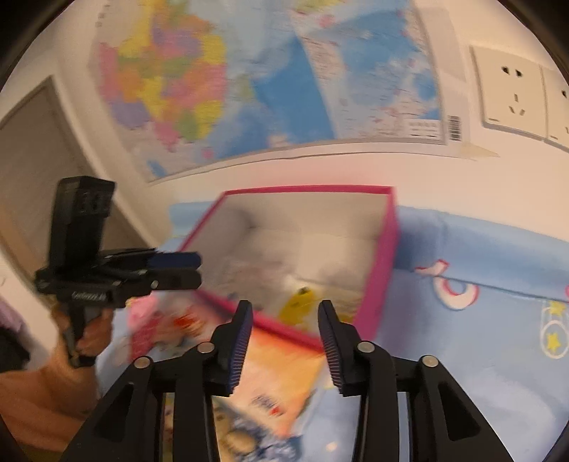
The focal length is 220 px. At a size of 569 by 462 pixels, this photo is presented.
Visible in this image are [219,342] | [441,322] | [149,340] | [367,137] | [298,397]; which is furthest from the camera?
[149,340]

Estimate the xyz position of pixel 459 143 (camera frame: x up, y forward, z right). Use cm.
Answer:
(11.0, 15.5, 18.0)

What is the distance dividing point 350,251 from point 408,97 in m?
0.213

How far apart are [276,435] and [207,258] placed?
0.957 feet

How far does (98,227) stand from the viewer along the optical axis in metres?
0.160

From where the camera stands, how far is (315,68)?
0.584 ft

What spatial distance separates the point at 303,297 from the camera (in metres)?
0.271

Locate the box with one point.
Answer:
(388, 256)

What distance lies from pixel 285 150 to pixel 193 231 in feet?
0.628

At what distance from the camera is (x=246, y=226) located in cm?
42.3

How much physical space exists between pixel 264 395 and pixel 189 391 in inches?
5.51

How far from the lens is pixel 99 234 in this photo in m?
0.164

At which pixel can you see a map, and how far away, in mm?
(249,89), 236 mm

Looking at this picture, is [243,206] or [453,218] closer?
[453,218]

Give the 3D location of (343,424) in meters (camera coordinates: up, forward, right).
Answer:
(-0.172, 0.159, 0.056)

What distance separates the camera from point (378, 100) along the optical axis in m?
0.175

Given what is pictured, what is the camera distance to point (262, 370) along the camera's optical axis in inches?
7.07

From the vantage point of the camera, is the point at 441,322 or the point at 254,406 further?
the point at 441,322

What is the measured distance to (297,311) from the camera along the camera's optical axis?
26.0 cm
